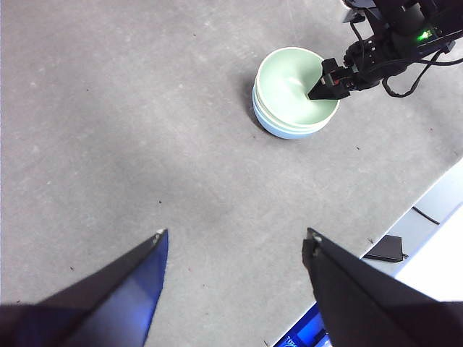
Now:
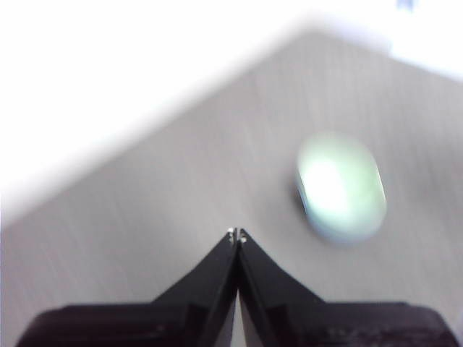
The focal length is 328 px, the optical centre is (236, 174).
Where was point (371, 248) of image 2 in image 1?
[315, 159]
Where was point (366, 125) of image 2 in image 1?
[343, 24]
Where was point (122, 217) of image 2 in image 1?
[38, 78]
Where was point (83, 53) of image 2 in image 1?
out of view
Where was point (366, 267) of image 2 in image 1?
[305, 177]
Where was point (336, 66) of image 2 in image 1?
out of view
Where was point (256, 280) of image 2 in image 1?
on the gripper
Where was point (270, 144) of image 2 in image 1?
[233, 24]
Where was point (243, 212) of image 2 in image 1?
[188, 99]
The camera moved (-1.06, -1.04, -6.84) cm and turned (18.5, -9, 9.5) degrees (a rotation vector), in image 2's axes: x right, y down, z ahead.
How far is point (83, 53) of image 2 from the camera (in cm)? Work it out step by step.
Same point in image 1: out of view, so can't triangulate
Estimated depth ≈ 67.6 cm
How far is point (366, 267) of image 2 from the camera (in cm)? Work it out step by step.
Same point in image 1: (305, 177)
Lens distortion: small
Without the rotation = (305, 177) rotated by (-18.5, 9, -9.5) degrees = (375, 272)
Disparity in x = 375 - 366 = 9 px, too small to triangulate
Estimated depth ≈ 56.4 cm
